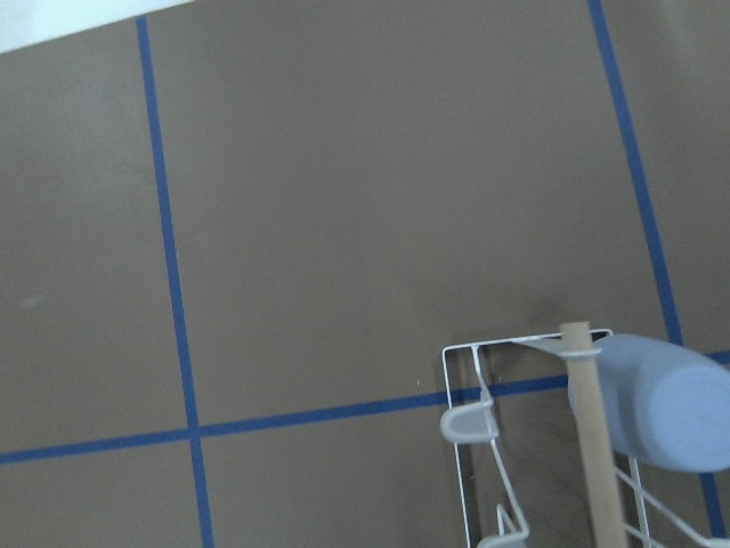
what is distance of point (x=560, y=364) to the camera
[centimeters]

42.1 centimeters.

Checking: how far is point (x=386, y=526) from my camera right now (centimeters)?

43.6 centimeters.

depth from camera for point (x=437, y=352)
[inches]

17.3 inches.

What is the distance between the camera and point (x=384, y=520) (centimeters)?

43.6 centimeters.

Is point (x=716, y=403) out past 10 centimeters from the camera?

Yes.

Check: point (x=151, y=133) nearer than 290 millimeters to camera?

No.

